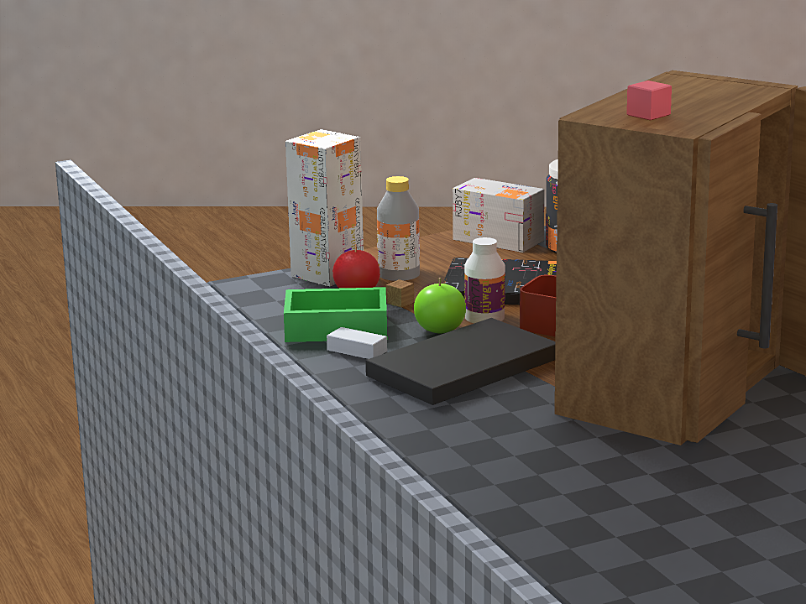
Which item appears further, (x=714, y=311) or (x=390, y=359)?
(x=390, y=359)

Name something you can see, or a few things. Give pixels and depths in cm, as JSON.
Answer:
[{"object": "block", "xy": [649, 100], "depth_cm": 180.0}]

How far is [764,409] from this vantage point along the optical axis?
193.3 centimetres

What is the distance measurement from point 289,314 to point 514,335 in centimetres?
27.5

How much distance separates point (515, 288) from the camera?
89.25 inches

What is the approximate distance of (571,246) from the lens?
1.85 metres

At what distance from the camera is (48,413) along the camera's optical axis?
4308mm

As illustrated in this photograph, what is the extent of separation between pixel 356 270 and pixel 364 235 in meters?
3.32

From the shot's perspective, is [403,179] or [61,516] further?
[61,516]

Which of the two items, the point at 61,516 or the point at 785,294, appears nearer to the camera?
the point at 785,294

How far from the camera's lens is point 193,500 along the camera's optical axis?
1.90 metres

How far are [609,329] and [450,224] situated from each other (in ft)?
12.55

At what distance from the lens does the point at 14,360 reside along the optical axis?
4.64m

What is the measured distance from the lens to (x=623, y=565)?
160.9 centimetres

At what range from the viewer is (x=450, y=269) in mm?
2339

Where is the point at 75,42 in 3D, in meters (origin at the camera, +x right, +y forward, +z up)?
(-1.069, 5.732, 0.849)

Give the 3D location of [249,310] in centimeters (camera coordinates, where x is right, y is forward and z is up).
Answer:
(-19.7, 225.2, -1.1)

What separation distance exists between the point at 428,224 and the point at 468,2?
2.371ft
